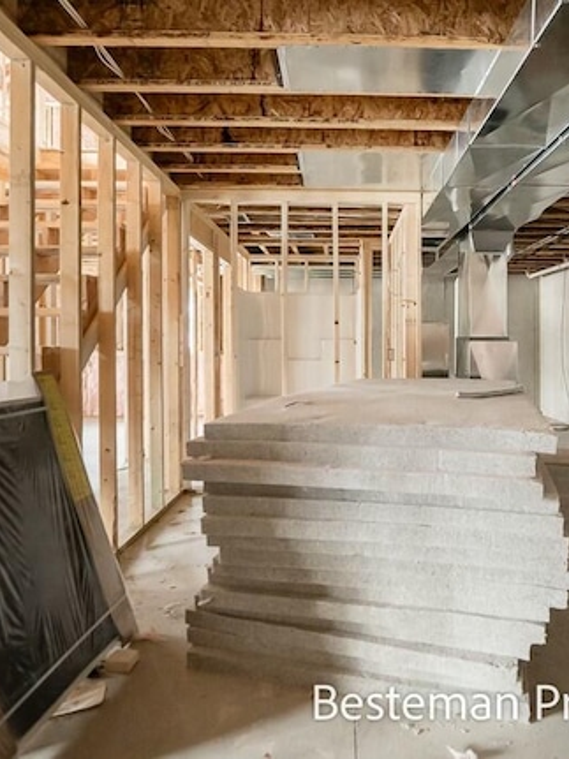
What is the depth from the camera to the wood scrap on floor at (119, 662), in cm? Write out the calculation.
Edge pixels: (102, 660), (138, 660)
True size across the view ≈ 12.9 cm
Apparent size = 138 − 102 = 36 px
Focal length ≈ 570 px
Depth = focal length × true size / apparent size = 570 × 12.9 / 36 = 204.2 cm
